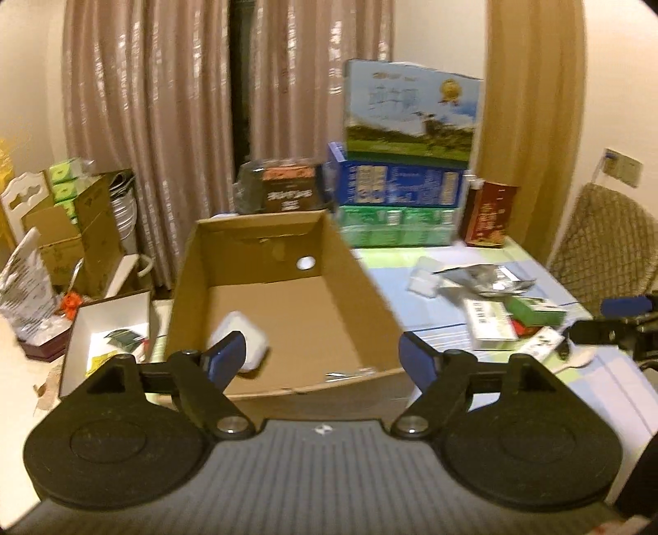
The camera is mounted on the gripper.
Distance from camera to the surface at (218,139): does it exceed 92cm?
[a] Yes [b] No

a

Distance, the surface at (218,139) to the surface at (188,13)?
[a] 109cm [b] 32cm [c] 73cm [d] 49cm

c

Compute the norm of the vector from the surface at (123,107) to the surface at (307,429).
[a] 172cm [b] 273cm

a

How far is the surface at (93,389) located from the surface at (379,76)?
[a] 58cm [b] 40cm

a

